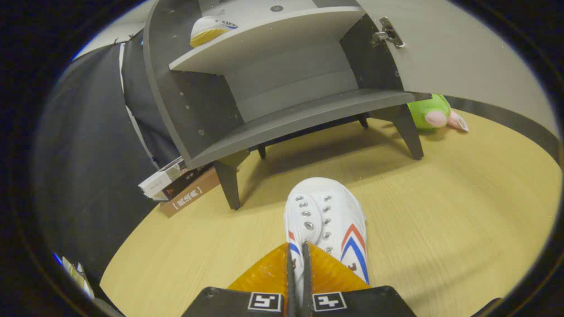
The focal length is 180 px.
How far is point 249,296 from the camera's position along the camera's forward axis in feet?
0.20

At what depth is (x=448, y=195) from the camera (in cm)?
15.4

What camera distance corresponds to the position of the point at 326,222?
156 millimetres

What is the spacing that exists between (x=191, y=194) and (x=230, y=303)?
42.7 centimetres

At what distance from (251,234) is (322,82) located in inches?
16.68

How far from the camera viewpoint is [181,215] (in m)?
0.38

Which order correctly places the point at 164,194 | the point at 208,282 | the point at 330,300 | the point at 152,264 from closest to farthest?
the point at 330,300, the point at 208,282, the point at 152,264, the point at 164,194

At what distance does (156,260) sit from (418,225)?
16.53 inches

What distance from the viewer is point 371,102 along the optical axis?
0.20 metres

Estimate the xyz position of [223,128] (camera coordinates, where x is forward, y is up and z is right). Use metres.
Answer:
(0.367, 0.075, -0.123)

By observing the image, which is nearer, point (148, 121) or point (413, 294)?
point (413, 294)

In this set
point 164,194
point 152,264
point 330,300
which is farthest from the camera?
point 164,194

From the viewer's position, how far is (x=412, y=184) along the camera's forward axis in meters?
0.21

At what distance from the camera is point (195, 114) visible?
284 mm

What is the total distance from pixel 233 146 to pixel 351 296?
0.717ft

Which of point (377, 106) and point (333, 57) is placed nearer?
point (377, 106)

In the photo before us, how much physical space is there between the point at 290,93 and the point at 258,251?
1.359 ft

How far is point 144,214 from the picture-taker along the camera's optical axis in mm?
704

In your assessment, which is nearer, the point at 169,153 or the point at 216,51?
the point at 216,51

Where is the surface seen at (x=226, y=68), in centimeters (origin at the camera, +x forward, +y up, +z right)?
(38.2, 25.6, -13.7)

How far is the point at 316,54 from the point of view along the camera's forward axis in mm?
391

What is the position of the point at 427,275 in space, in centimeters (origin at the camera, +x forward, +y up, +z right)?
(8.0, -10.7, 12.1)

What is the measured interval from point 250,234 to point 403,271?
0.20 meters
